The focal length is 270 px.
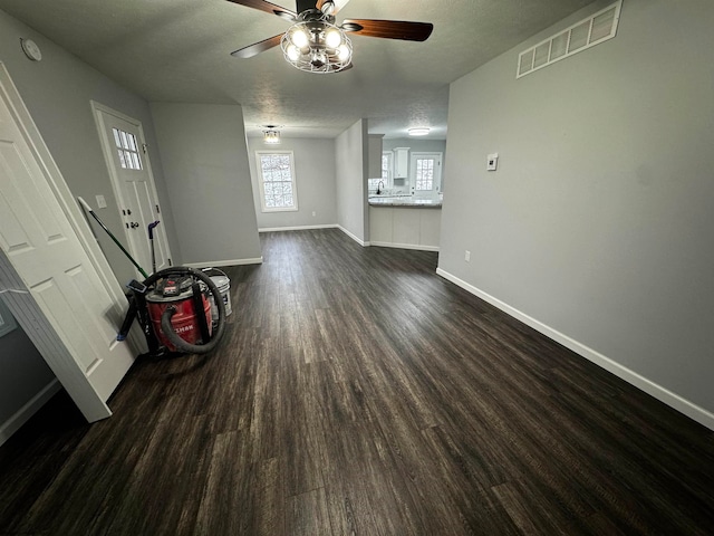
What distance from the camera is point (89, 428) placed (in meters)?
1.59

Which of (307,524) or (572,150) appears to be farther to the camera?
(572,150)

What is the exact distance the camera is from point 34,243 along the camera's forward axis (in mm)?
1505

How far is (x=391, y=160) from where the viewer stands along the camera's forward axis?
28.1ft

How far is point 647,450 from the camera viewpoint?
1.41 metres

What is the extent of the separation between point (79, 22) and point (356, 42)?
6.61 feet

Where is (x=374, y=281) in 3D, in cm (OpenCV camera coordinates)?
(24, 20, 383)

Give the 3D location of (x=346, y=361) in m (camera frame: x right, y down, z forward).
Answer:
(-0.08, 0.74, 2.15)

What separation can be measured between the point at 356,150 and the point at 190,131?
9.70 ft

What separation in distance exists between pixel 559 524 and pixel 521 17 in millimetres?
3028

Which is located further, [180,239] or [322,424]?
[180,239]

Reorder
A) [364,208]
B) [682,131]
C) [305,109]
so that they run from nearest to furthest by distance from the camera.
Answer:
[682,131]
[305,109]
[364,208]

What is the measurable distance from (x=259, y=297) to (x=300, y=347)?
133 cm

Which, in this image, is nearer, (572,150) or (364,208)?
(572,150)

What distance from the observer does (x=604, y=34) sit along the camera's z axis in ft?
5.91

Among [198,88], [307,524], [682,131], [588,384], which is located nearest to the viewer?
[307,524]

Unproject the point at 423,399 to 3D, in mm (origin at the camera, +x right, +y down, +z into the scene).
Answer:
(430, 849, 1763)

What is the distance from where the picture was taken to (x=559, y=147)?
2.17 metres

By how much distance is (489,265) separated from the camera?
3.05m

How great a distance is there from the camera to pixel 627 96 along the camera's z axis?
1722 mm

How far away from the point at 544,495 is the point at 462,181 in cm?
300

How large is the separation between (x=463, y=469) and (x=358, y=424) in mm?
575

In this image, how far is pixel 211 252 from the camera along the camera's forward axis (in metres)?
4.61
